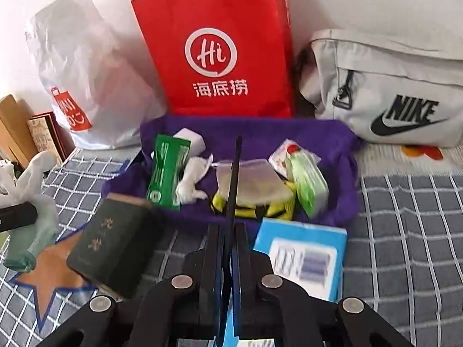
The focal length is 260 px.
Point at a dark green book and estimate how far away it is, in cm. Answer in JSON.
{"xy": [115, 240], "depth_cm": 27.5}
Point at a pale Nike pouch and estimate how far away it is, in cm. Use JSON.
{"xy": [399, 87], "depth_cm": 31.6}
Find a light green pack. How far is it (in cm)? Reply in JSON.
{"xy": [306, 180], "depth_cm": 29.6}
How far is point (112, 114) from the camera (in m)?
0.437
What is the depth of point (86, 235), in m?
0.286
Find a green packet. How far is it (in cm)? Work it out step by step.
Pixel: (166, 172)
Endpoints: (152, 168), (183, 174)
Apparent size = √((183 - 152)² + (174 - 168)²) = 32 px
True size ≈ 4.9 cm
Depth = focal length · true size / apparent size = 260 · 4.9 / 32 = 39.8 cm
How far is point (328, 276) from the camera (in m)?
0.205
